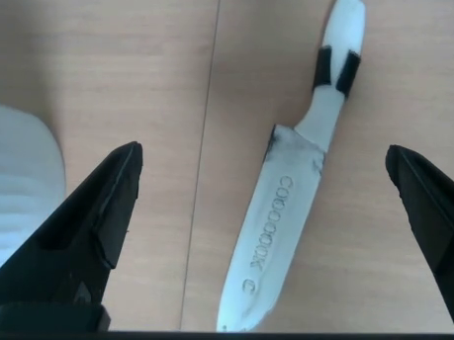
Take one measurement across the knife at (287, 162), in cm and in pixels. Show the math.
Physical size ~ 4.1 cm
Edge pixels: (265, 155), (321, 174)
Size in pixels = sqrt((321 - 265)**2 + (174 - 155)**2) = 59 px
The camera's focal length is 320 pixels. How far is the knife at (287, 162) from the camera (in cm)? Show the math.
Depth = focal length * physical size / size in pixels = 320 * 4.1 / 59 = 22.2 cm
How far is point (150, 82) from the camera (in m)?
0.266
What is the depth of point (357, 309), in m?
0.204
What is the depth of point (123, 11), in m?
0.287
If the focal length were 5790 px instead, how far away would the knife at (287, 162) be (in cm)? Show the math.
Depth = focal length * physical size / size in pixels = 5790 * 4.1 / 59 = 402.4 cm
